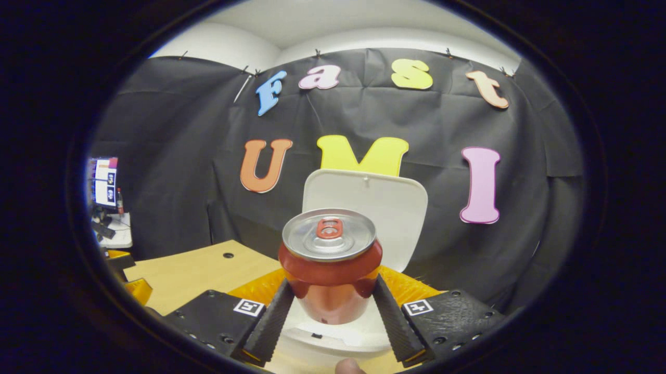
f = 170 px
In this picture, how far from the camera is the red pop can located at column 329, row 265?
7.9 cm

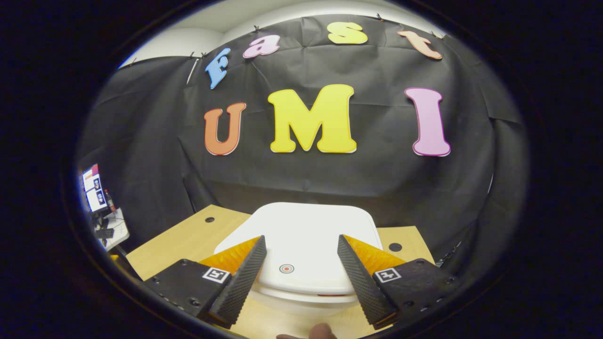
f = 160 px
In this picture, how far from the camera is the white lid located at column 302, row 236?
18.4 cm

